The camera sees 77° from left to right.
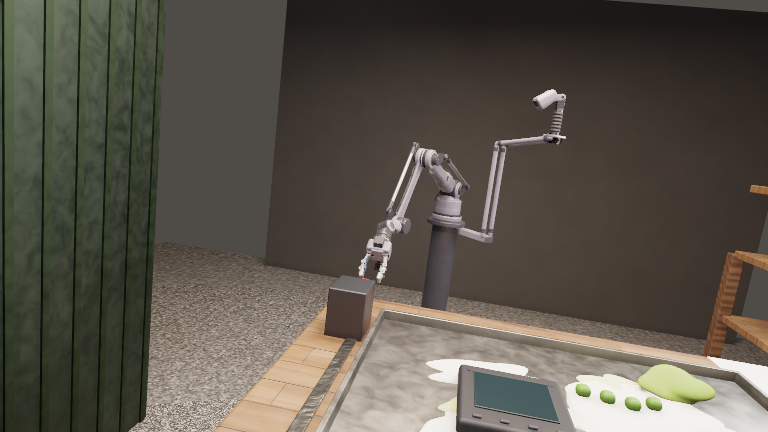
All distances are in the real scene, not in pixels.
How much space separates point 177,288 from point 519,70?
298.4cm

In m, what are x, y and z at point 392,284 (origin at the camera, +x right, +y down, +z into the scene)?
(0.072, 0.577, 4.091)

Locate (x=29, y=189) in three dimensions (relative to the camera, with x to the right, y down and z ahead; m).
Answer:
(-0.937, -0.070, 1.283)

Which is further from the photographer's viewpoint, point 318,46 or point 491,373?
point 318,46

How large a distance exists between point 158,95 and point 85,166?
40.6cm

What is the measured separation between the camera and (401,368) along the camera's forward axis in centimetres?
111.7

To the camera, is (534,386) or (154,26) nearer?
(534,386)

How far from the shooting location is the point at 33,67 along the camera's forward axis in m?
1.243

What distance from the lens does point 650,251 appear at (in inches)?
146.03

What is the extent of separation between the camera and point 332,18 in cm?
387.5

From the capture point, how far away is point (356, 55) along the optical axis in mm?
3882

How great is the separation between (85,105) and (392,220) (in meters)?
1.015

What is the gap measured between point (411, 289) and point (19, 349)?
118.72 inches

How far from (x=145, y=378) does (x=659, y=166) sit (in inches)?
141.28

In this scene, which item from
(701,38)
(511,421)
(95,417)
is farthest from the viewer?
(701,38)

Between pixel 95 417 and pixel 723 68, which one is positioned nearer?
pixel 95 417

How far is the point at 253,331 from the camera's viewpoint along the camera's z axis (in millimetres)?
2890

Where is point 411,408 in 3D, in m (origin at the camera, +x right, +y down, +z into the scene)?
(0.054, 0.379, 0.955)

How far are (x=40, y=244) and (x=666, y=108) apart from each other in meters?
3.843

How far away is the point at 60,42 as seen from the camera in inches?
51.63

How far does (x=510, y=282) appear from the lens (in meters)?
3.921

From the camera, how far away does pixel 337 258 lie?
4142 mm

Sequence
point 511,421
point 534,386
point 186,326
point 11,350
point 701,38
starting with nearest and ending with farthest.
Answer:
point 511,421, point 534,386, point 11,350, point 186,326, point 701,38
